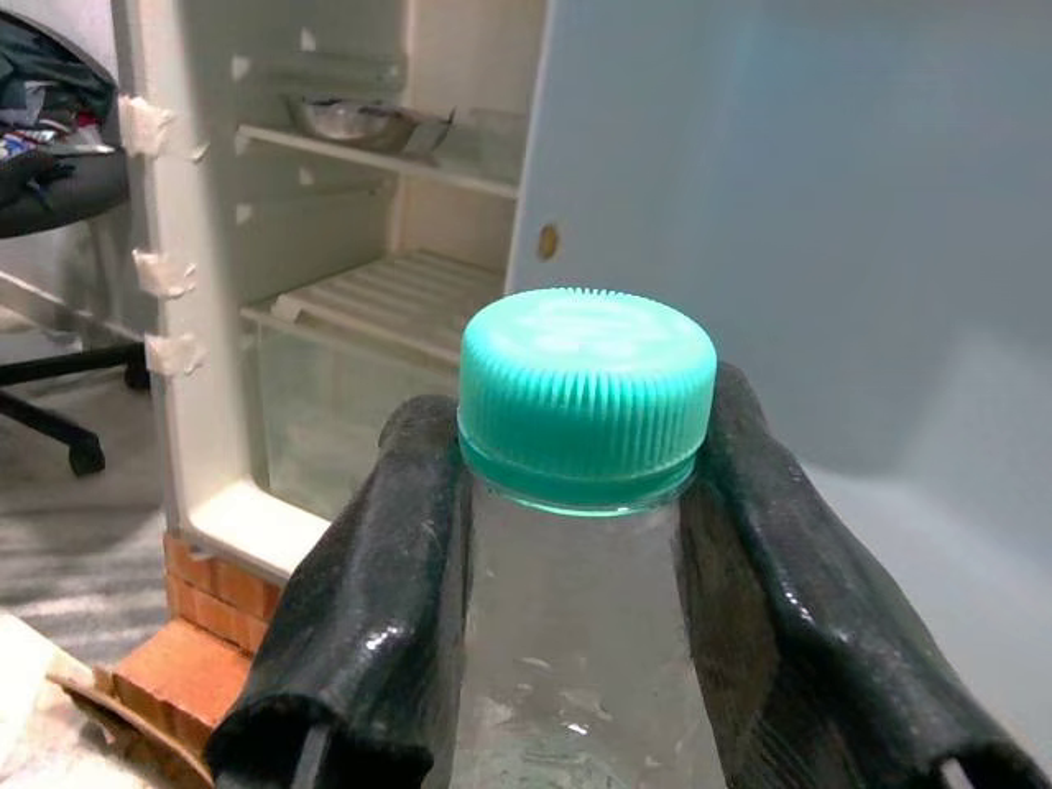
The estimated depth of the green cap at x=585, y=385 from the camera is 6.5 centimeters.
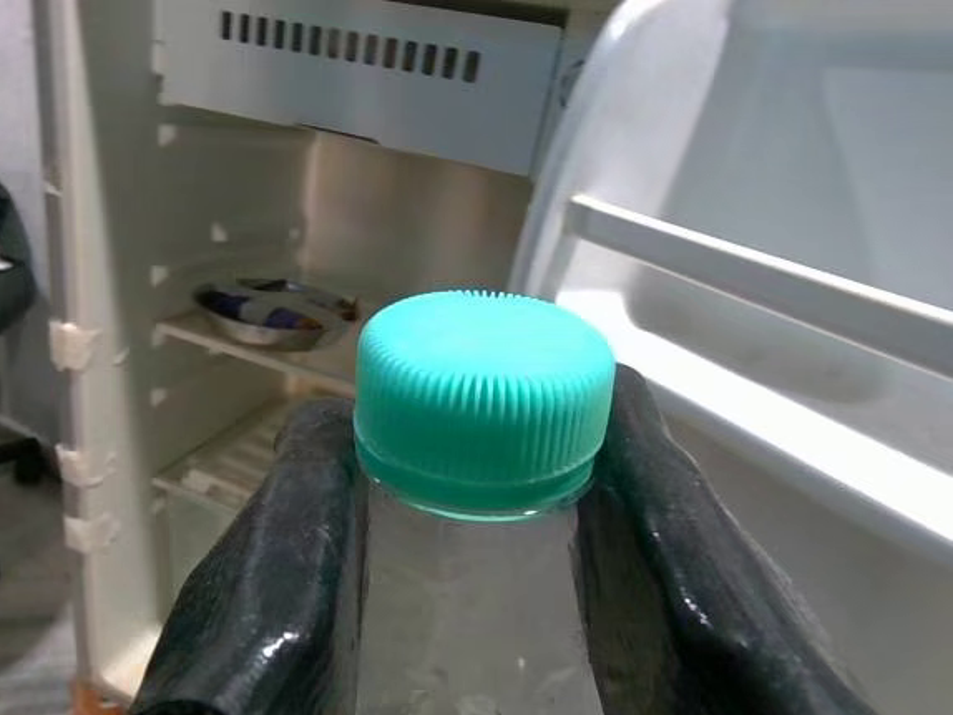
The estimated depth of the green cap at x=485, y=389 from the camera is 6.5 centimeters.
